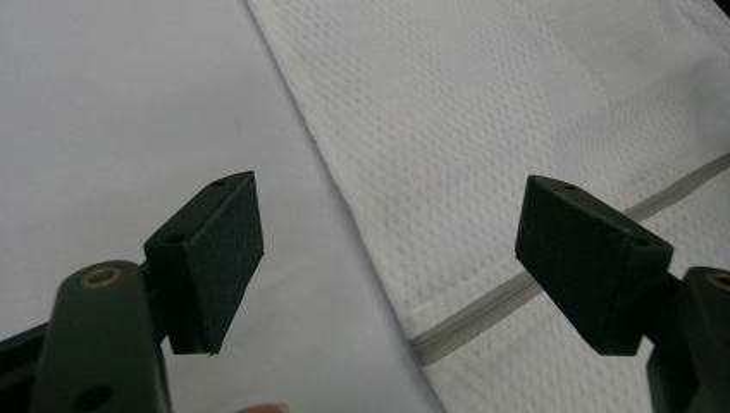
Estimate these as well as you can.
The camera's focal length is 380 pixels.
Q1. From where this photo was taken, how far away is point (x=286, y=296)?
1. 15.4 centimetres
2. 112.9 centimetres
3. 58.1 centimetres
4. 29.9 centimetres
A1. 1

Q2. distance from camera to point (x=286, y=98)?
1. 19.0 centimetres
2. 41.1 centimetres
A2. 1

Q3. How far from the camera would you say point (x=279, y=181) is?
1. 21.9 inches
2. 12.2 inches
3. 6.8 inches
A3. 3

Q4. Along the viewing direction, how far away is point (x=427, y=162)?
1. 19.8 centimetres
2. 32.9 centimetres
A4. 1

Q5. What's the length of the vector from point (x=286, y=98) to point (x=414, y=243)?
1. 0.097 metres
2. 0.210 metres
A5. 1

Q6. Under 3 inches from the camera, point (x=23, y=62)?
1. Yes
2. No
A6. 2

